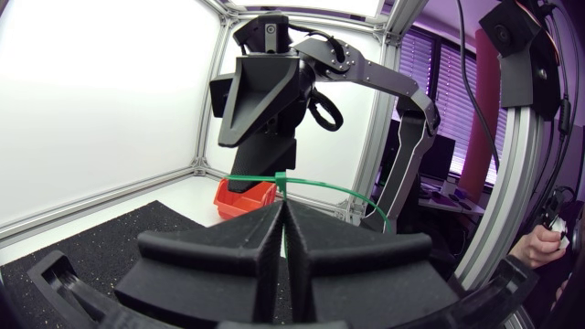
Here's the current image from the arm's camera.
depth of the spot at [122, 242]: 330 mm
the spot at [232, 100] depth from viewpoint: 134 mm
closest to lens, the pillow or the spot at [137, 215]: no pillow visible
greater camera distance (the red box, the spot at [269, 23]): the red box
